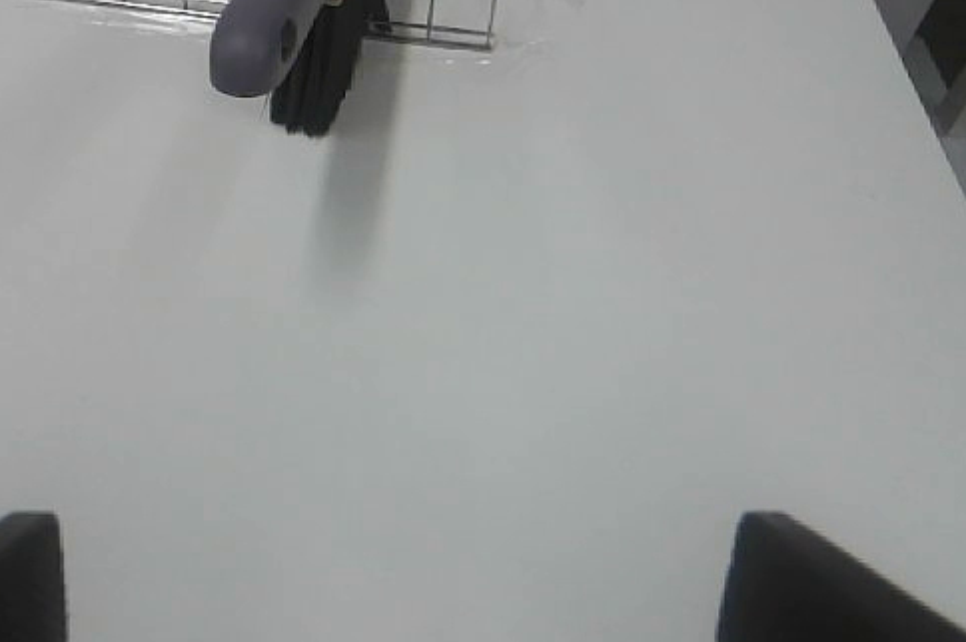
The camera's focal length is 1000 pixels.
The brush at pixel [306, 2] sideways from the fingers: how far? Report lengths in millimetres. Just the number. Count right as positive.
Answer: -29
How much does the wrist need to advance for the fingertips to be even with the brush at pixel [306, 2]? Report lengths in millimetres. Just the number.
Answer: 312
